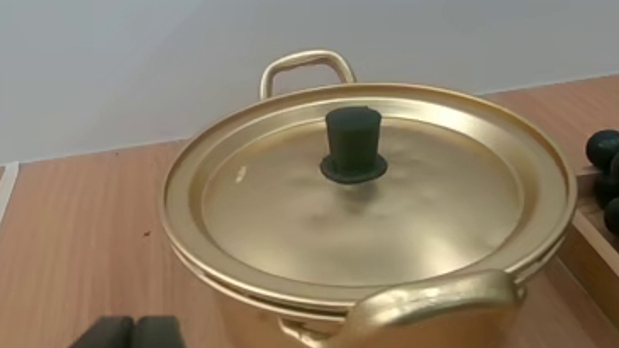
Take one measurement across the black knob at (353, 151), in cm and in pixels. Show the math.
Real size ≈ 3.1 cm
Edge pixels: (353, 107), (353, 182)
Size in the image = 182 − 107 = 75 px
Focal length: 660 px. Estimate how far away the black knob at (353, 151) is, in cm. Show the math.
Distance from the camera = focal length × real size ÷ size in the image = 660 × 3.1 ÷ 75 = 27.3 cm
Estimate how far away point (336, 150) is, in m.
0.27
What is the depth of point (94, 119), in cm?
48.9
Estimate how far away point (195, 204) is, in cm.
28.7
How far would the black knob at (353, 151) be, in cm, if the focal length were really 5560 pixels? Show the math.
Distance from the camera = focal length × real size ÷ size in the image = 5560 × 3.1 ÷ 75 = 229.8 cm
